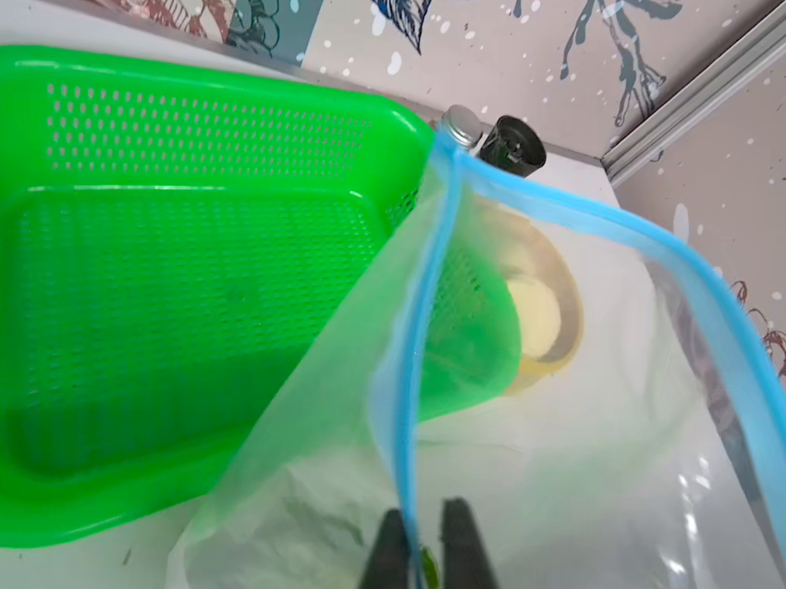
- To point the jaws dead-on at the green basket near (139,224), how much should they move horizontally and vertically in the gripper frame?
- Go 21.6 centimetres to the left and 8.7 centimetres down.
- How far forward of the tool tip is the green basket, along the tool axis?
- Looks like 29.6 centimetres.
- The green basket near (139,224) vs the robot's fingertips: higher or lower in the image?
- The green basket near (139,224) is higher in the image.
